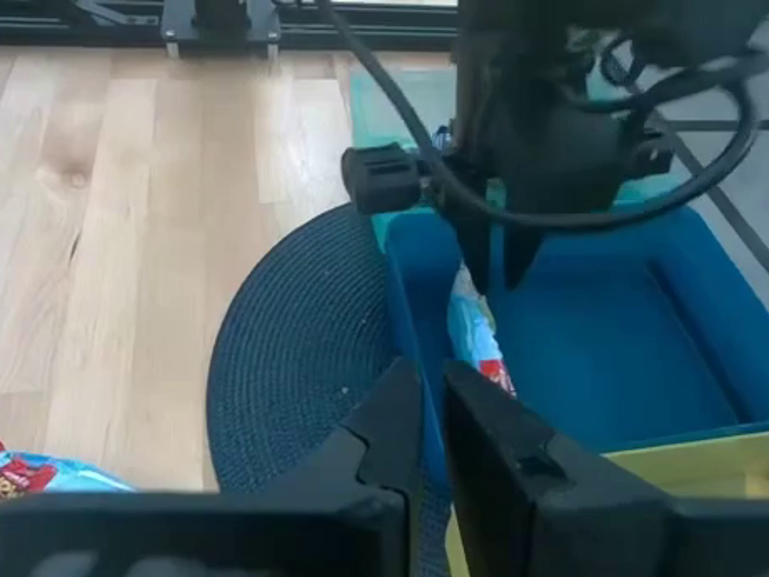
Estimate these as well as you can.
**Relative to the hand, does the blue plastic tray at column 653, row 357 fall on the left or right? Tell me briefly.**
Right, that's it.

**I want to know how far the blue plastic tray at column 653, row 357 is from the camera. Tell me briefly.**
It's about 16.9 inches away.

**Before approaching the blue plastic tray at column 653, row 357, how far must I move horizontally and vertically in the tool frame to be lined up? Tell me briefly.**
Move the gripper 8.3 inches right and 5.6 inches down.

